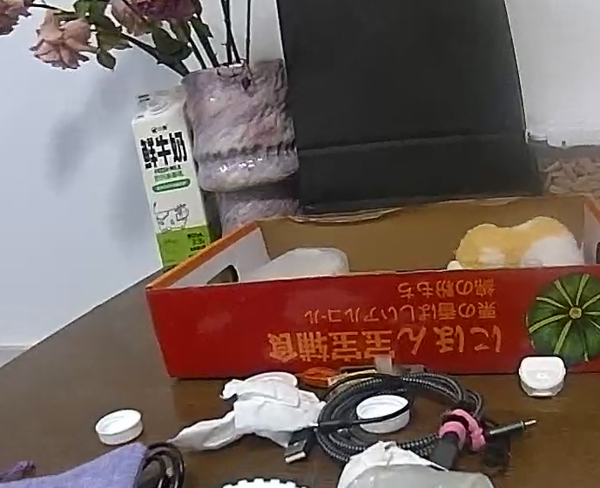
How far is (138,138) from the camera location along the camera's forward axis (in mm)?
813

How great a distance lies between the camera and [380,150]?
2.292 ft

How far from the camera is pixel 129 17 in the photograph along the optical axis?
0.760m

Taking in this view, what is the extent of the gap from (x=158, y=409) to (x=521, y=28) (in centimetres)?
58.6

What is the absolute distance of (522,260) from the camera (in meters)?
0.490

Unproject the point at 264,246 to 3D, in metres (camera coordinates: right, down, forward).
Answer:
(-0.036, 0.002, 0.654)

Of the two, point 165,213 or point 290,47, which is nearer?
point 290,47

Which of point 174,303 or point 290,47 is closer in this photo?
point 174,303

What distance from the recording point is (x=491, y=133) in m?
0.646

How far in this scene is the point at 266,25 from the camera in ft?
2.642

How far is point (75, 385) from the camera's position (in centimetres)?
49.2

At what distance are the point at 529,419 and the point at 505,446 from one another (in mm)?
41

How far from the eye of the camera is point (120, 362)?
1.735 feet

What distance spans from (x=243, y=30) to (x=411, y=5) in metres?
0.245

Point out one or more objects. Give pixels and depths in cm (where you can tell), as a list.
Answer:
- coiled black cable (395, 411)
- milk carton (169, 185): 82.2 cm
- black paper bag (404, 89): 67.2 cm
- white bottle cap (118, 426)
- crumpled white tissue (265, 407): 35.2 cm
- small white case (543, 374): 35.8 cm

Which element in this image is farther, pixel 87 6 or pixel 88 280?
pixel 88 280

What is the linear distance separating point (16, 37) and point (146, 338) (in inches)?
26.67

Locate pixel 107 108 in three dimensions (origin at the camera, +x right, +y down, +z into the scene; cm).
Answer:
(-28.7, -21.4, 94.6)
